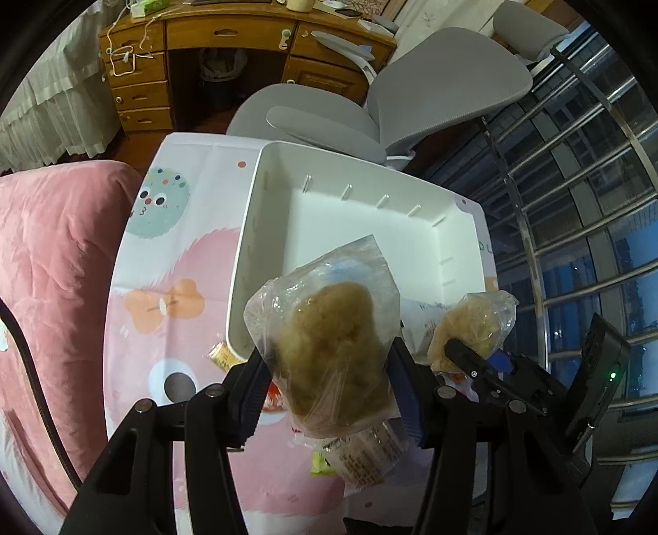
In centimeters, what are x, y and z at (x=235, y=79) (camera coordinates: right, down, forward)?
(-48.9, -106.6, 97.4)

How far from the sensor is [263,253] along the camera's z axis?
31.7cm

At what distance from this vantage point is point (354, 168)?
1.019 ft

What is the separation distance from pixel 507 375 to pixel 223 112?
5.175 feet

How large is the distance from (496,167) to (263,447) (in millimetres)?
827

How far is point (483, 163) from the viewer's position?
59.9 cm

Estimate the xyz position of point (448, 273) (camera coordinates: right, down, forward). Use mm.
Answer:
(197, -9, 378)

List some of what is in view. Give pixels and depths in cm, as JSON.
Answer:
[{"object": "patterned tablecloth", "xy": [173, 255], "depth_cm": 28.4}]

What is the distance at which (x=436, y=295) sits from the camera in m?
0.384

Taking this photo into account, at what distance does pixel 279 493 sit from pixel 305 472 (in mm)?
50

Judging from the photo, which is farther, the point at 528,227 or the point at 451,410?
the point at 528,227

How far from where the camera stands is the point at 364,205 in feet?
1.261

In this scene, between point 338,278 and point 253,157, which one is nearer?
point 338,278

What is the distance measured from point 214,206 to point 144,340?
202 millimetres

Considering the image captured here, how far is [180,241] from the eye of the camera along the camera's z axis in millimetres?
291

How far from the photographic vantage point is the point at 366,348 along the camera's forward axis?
0.329 ft

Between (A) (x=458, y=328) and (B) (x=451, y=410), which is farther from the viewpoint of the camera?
(A) (x=458, y=328)

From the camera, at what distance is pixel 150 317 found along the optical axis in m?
0.256
